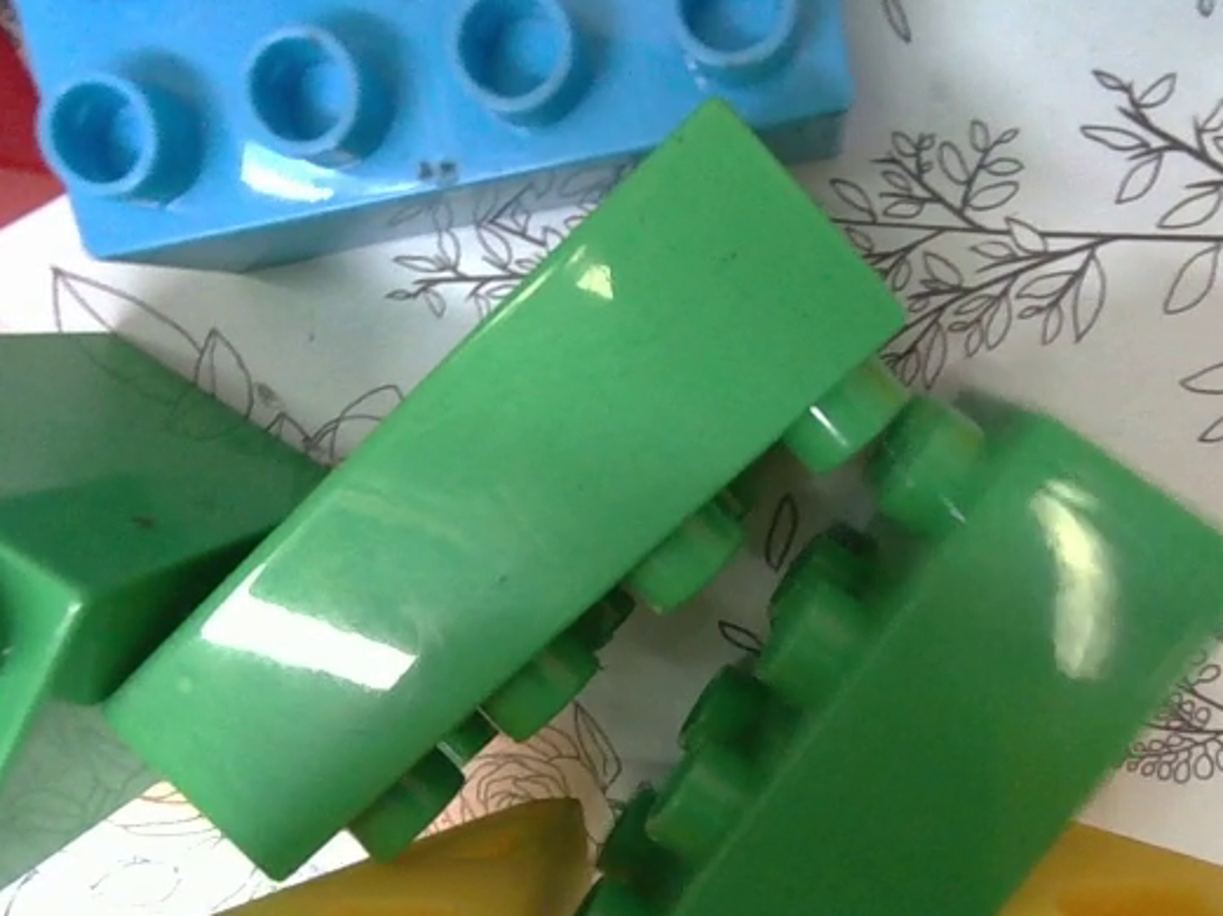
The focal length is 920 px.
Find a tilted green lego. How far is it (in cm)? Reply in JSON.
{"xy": [926, 818], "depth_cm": 6.4}
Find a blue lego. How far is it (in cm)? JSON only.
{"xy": [435, 66], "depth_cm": 6.9}
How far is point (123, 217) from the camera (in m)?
0.073
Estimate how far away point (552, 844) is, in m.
0.081
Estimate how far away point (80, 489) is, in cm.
6.8
